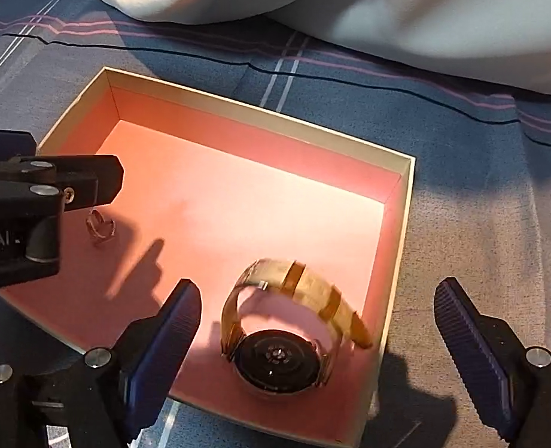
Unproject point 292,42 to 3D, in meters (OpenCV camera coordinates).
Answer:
(0.013, -0.156, 0.293)

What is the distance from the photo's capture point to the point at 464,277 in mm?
197

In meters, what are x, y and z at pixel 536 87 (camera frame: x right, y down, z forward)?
(0.224, -0.114, 0.243)

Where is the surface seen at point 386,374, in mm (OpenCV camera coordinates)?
(55, 79, 173)

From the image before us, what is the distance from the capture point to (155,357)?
0.08m

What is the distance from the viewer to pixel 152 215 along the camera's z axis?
0.697 feet

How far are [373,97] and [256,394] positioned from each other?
0.22 m

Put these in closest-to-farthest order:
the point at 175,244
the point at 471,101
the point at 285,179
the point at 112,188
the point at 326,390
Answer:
the point at 112,188
the point at 326,390
the point at 175,244
the point at 285,179
the point at 471,101

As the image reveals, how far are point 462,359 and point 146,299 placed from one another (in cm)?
15.6

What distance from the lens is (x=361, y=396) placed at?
0.14m

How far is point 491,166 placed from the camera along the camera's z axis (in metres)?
0.24

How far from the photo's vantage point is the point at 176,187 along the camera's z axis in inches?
8.75

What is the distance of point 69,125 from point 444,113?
0.876 ft

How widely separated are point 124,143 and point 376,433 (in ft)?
0.76

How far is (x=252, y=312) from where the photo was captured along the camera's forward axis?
190 mm

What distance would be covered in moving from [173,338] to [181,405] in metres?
0.10

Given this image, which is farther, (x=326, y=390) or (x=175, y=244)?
(x=175, y=244)

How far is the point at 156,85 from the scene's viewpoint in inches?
7.88

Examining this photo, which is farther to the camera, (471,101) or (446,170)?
(471,101)

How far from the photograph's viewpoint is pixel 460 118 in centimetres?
25.8

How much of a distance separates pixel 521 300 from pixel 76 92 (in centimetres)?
35.6

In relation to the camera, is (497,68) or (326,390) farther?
(497,68)

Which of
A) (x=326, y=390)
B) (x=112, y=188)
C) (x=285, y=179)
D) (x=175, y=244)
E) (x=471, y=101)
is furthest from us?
(x=471, y=101)
